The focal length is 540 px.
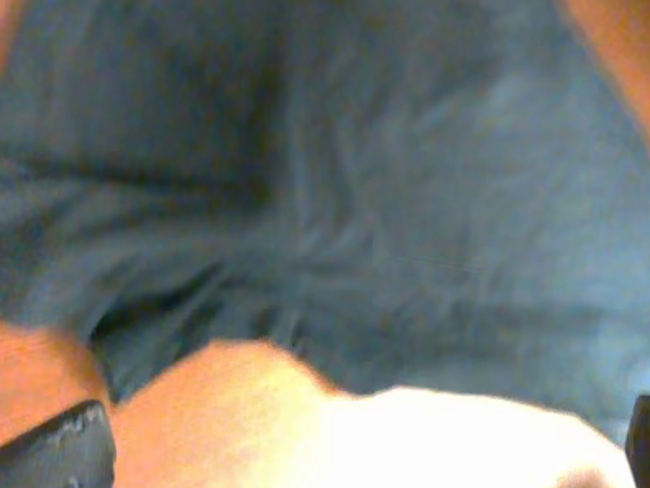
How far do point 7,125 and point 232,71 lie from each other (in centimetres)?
12.1

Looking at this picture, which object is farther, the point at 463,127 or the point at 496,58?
the point at 496,58

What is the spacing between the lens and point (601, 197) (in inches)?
19.46

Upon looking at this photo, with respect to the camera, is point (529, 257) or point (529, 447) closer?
point (529, 447)

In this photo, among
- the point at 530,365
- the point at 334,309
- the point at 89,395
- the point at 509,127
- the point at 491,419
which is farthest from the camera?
the point at 509,127

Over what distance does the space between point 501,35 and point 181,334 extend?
0.382 meters

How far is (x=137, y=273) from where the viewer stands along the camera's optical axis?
10.56 inches

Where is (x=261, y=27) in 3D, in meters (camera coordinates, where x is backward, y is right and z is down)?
(-0.338, -0.039, -0.136)

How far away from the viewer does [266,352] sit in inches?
11.47

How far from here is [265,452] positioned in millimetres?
278

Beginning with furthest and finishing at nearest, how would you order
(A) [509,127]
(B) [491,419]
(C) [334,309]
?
(A) [509,127] > (B) [491,419] > (C) [334,309]

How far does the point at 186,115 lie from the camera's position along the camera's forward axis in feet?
0.981

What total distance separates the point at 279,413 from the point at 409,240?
142mm

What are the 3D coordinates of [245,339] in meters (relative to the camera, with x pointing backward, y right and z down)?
(-0.287, -0.041, 0.050)

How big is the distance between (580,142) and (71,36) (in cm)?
43.5

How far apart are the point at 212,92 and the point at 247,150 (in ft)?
0.123

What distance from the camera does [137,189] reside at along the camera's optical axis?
0.277 m

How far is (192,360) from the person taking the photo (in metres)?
0.272

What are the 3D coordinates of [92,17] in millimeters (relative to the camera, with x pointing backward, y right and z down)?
(-285, -120, -117)

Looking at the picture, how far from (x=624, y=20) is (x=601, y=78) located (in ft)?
0.427

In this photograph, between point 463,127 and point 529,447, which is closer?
point 529,447

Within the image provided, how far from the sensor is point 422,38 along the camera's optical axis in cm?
41.2

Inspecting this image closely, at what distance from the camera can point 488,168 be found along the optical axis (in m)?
0.417
